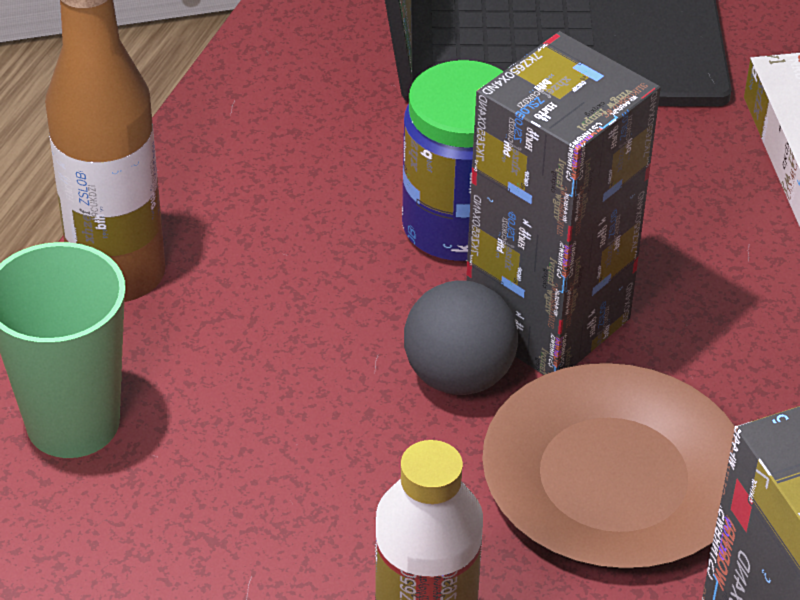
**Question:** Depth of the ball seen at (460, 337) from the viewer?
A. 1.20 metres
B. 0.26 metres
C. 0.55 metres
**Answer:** A

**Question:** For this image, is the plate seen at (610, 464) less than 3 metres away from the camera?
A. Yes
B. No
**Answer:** A

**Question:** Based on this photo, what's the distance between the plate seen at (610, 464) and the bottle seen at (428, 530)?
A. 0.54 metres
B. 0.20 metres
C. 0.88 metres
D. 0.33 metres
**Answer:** B

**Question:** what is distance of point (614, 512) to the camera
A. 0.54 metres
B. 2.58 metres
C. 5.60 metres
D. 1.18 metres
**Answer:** D

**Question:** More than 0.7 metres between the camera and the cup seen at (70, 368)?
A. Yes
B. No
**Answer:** A

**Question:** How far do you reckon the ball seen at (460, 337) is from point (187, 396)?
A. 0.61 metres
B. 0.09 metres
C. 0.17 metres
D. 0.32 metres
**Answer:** C

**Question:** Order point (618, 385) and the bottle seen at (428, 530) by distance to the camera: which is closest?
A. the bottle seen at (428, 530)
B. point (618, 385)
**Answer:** A

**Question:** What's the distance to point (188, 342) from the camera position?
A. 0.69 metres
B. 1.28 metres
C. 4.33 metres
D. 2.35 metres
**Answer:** B

